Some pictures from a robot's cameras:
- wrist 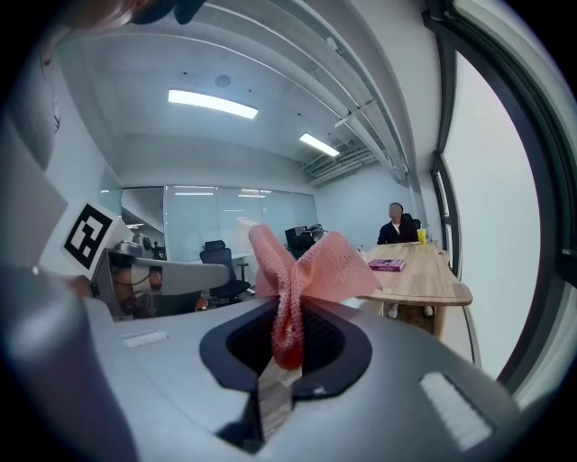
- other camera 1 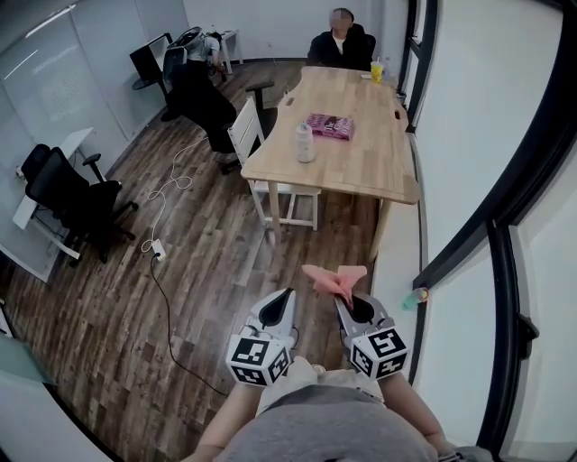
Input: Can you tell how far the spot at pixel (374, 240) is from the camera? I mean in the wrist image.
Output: 3.49 m
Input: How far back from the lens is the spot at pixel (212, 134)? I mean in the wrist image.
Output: 2.44 m
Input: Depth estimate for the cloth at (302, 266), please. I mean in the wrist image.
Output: 0.11 m
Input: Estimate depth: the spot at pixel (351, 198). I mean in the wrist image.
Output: 3.97 m
